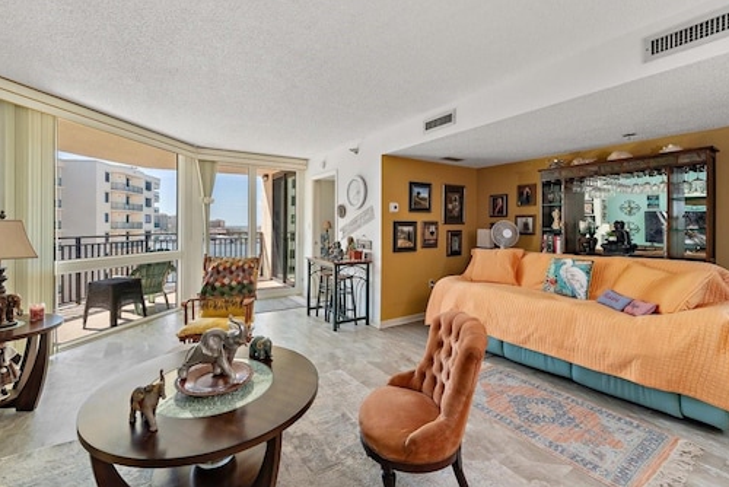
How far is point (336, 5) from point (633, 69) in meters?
1.94

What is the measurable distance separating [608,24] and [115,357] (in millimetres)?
4882

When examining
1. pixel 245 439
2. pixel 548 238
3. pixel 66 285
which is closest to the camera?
pixel 245 439

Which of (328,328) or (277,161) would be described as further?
(277,161)

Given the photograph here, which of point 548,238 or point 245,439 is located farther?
point 548,238

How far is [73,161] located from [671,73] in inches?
209

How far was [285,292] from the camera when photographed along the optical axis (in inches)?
251

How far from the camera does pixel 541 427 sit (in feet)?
7.89

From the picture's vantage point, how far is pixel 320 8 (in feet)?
6.31

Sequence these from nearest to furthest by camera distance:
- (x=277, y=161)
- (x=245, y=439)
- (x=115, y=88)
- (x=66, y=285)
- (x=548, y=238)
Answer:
(x=245, y=439)
(x=115, y=88)
(x=66, y=285)
(x=548, y=238)
(x=277, y=161)

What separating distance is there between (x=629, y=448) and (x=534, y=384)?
2.87 feet

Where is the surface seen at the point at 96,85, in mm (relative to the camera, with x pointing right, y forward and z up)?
(-2420, 2851, 1425)

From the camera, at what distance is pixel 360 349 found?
12.4 feet

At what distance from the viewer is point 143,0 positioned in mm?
1798

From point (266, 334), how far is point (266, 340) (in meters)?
2.33

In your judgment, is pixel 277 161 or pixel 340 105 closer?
pixel 340 105

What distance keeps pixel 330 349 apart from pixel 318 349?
5.1 inches

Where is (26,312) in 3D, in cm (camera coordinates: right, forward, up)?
(-317, 294, -65)

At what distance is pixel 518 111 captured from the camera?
2.94 m

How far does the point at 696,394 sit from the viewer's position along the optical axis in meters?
2.40

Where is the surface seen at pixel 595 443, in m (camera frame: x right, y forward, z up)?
(1.43, 2.25, -1.26)

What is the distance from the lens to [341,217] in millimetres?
5290

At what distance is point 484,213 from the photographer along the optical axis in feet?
18.3
